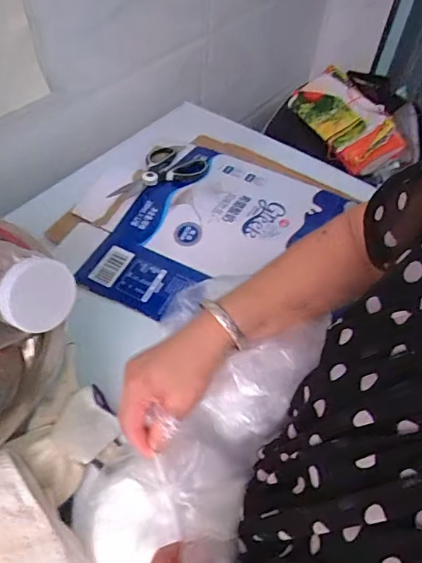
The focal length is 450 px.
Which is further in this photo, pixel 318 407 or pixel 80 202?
pixel 80 202

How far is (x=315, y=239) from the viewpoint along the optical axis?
0.431 meters

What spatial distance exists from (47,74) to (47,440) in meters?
0.545

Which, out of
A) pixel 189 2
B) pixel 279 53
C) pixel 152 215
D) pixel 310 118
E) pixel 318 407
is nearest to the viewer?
pixel 318 407

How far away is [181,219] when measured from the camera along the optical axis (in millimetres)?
671

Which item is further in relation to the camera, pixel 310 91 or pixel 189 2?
pixel 310 91

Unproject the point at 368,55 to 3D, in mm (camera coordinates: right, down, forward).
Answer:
(537, -770, 1516)

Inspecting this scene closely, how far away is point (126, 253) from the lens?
63.7cm

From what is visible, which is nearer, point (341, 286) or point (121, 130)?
point (341, 286)

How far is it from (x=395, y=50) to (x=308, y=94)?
378 millimetres

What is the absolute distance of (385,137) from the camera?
1.052 metres

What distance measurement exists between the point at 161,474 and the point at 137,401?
68 mm

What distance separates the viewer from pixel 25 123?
2.264 ft

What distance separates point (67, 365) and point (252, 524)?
0.837ft

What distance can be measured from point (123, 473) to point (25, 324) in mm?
165

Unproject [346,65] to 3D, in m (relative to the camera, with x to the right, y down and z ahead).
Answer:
(0.462, -0.739, 1.521)

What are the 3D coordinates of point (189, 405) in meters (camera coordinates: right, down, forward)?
(-0.019, 0.109, 0.392)

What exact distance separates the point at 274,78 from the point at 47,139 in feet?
2.814

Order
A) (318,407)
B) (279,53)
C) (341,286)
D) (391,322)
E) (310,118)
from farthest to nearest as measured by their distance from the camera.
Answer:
1. (279,53)
2. (310,118)
3. (341,286)
4. (318,407)
5. (391,322)

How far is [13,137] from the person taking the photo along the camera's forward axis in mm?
689

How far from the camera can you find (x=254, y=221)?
0.682 metres

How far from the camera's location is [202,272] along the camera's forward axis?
62.1 centimetres

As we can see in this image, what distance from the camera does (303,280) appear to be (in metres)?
0.415
